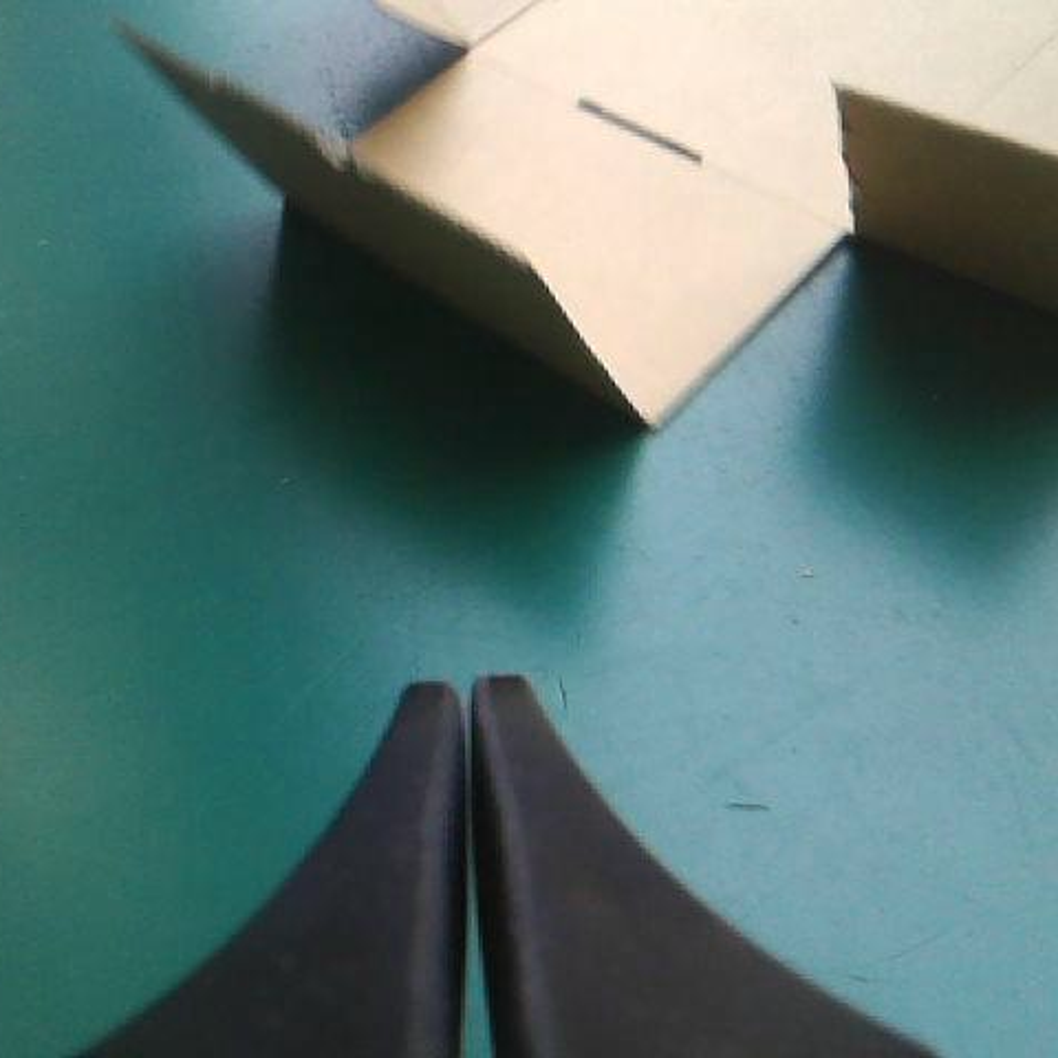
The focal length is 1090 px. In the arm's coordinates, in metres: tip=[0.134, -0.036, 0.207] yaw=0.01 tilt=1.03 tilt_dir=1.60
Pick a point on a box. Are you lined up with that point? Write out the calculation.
Box: at (638, 199)
Where the gripper would land if lowered vertically: (493, 1040)
Gap right in the image ≈ 0.064 m
Gap up in the image ≈ 0.267 m
Image right, in the arm's axes = (cos(yaw), sin(yaw)) = (cos(0.01), sin(0.01)) = (1.000, 0.010)
Image up, in the arm's axes = (-sin(yaw), cos(yaw)) = (-0.010, 1.000)
Move = gap right × image right + gap up × image up = 0.064 × (1.000, 0.010) + 0.267 × (-0.010, 1.000) = (0.061, 0.268) m
New position = tip + move = (0.134, -0.036) + (0.061, 0.268) = (0.195, 0.232) m
Length of the move = √(0.061² + 0.268²) = 0.275 m
Lined up (within 0.02 m)? 0.275 ≥ 0.02, so no
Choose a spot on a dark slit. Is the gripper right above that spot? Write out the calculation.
Dark slit: at (638, 126)
Where the gripper would land if lowered vertically: (493, 1040)
Gap right in the image ≈ 0.068 m
Gap up in the image ≈ 0.308 m
Image right, in the arm's axes = (cos(yaw), sin(yaw)) = (cos(0.01), sin(0.01)) = (1.000, 0.010)
Image up, in the arm's axes = (-sin(yaw), cos(yaw)) = (-0.010, 1.000)
Move = gap right × image right + gap up × image up = 0.068 × (1.000, 0.010) + 0.308 × (-0.010, 1.000) = (0.065, 0.309) m
New position = tip + move = (0.134, -0.036) + (0.065, 0.309) = (0.199, 0.273) m
Length of the move = √(0.065² + 0.309²) = 0.316 m
Lined up (within 0.02 m)? 0.316 ≥ 0.02, so no
